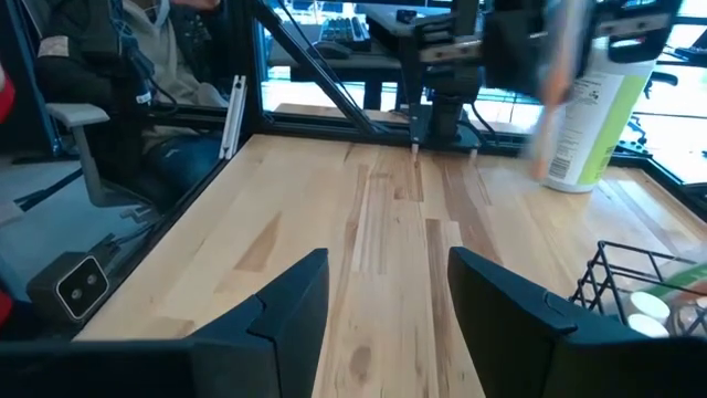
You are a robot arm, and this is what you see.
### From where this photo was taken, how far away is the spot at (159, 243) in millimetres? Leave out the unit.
409

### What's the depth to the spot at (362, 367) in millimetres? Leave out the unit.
297

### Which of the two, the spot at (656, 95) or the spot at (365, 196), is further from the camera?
spot at (656, 95)

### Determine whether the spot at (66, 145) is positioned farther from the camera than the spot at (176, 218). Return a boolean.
True

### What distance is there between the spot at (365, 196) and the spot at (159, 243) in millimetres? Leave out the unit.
267

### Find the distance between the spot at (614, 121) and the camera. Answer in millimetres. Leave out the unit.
492

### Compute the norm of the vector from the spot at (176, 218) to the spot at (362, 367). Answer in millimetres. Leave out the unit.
303

